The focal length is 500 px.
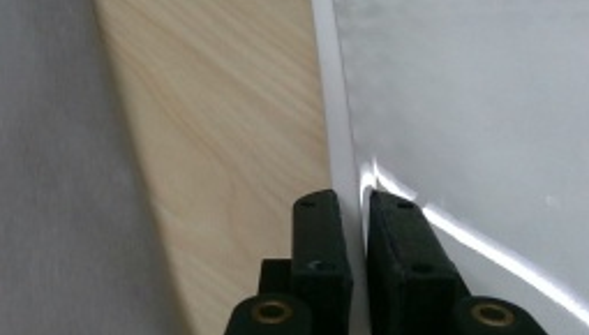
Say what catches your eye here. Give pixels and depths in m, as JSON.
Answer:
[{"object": "basket", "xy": [527, 91], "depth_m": 0.204}]

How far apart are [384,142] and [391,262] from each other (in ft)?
0.41

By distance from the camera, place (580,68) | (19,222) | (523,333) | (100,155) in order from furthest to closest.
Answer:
(580,68) → (100,155) → (19,222) → (523,333)

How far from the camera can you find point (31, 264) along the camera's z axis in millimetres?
159

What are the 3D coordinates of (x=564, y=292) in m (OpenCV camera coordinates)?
(0.094, 0.043, 0.170)

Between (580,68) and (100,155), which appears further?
(580,68)

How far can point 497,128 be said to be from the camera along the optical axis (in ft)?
0.65

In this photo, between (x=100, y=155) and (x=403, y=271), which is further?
(x=100, y=155)

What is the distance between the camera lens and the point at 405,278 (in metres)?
0.07

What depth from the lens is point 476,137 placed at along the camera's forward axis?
197 mm

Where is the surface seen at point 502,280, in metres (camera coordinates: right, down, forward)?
(0.073, 0.040, 0.172)

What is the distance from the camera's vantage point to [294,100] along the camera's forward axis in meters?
0.21

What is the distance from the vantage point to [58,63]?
20.0 cm

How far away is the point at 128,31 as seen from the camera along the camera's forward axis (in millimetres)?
234

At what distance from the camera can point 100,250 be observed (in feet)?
0.55

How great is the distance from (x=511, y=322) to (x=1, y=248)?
15.5cm

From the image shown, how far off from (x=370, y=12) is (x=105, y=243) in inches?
5.76

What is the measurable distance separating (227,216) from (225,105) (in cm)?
5.0
